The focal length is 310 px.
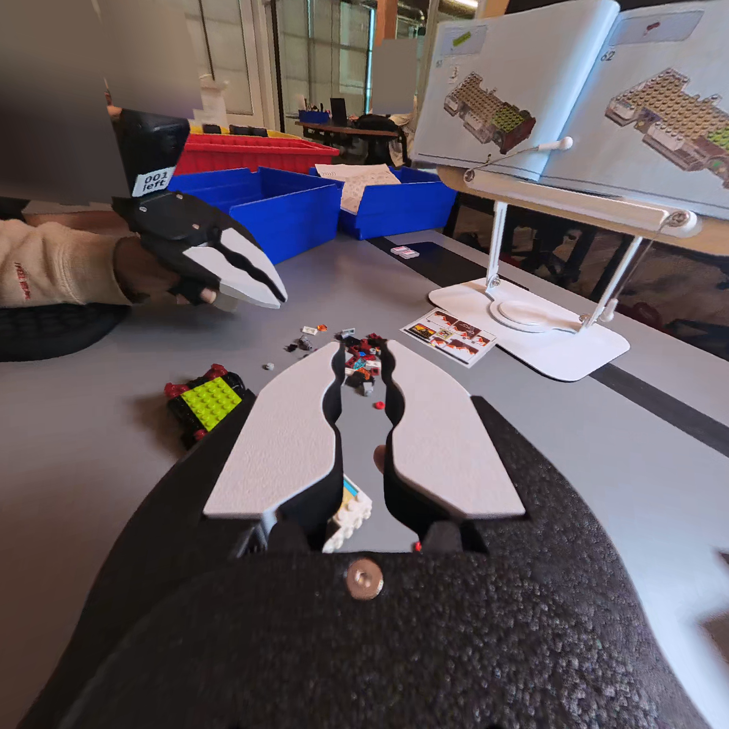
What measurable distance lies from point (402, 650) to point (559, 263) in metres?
2.524

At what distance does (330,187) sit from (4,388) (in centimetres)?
49.8

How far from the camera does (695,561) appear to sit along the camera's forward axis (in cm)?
19.2

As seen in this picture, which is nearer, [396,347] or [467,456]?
[467,456]

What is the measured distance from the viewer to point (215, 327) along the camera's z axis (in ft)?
1.164

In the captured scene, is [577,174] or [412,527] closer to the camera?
[412,527]

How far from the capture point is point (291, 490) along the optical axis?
0.220 feet

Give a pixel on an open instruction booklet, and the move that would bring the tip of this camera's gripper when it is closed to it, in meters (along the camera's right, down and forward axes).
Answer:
(572,90), offset (0.183, -0.232, 0.124)

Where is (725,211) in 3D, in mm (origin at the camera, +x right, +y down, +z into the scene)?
(262, -111, 222)

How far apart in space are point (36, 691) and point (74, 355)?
0.266 m

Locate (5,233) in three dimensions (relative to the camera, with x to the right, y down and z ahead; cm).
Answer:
(-32.3, -11.8, 27.6)

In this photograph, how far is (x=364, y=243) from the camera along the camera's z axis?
0.619 metres

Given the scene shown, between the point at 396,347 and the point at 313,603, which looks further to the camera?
the point at 396,347

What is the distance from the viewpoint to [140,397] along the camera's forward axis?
26.4 cm

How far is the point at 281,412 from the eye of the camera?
0.291ft

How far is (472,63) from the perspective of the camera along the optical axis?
0.326 meters

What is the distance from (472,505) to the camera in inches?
2.53

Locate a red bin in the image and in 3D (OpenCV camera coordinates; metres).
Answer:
(252, 153), at (-0.258, -0.485, 0.704)

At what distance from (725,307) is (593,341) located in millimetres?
3158
